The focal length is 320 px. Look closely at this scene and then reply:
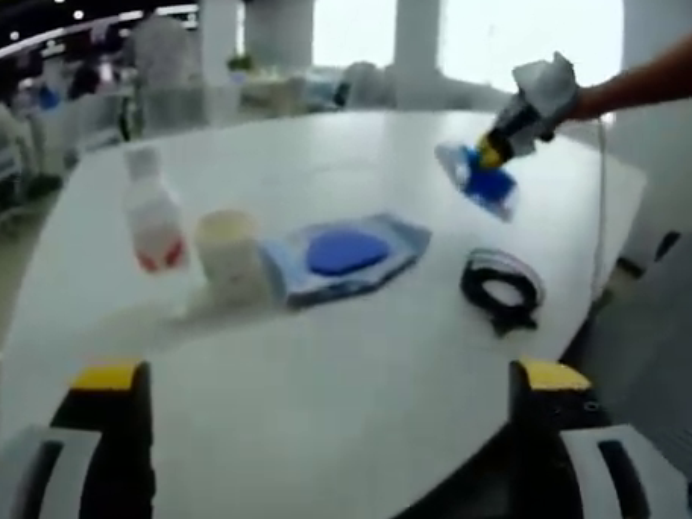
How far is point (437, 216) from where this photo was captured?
0.537 meters

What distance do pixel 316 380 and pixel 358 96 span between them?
2.482 m

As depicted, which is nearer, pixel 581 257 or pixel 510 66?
pixel 581 257

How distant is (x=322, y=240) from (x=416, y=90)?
2115 mm

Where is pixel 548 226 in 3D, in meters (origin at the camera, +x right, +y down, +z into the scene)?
(0.391, -0.054, 0.530)

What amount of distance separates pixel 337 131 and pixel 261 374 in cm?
90.9

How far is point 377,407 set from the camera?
0.800 feet

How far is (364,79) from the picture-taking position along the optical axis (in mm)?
2273

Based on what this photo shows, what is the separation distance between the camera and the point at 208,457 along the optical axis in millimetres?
189

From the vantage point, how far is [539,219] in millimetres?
557

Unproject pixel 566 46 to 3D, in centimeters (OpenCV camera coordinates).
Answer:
(173.4, -155.2, 160.8)

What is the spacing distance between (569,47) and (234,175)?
8.486 feet

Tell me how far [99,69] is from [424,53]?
10.547 ft

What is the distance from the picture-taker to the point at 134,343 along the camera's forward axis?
262 millimetres

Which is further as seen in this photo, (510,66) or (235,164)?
(510,66)

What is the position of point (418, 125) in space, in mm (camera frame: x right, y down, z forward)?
(298, -535, 1199)

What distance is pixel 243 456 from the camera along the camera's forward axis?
0.196 m

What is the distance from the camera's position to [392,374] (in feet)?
0.895

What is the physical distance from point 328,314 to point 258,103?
3.480 metres

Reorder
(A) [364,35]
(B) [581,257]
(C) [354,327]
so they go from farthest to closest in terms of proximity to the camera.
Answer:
(A) [364,35] → (B) [581,257] → (C) [354,327]

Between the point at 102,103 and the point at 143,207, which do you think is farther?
the point at 102,103

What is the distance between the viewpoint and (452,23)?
2305 millimetres

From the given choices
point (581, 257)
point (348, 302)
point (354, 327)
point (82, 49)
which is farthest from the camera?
point (82, 49)
